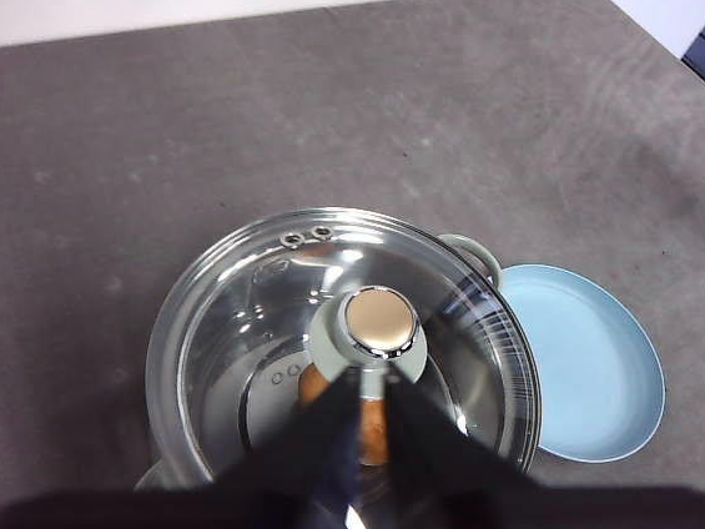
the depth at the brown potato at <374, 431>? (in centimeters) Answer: Around 33 cm
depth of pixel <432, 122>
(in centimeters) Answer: Around 71 cm
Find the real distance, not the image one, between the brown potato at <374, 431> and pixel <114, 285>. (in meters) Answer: Around 0.29 m
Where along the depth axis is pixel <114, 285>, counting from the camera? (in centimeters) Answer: Around 50 cm
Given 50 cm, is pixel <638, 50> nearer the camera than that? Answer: No
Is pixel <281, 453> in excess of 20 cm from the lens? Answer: No
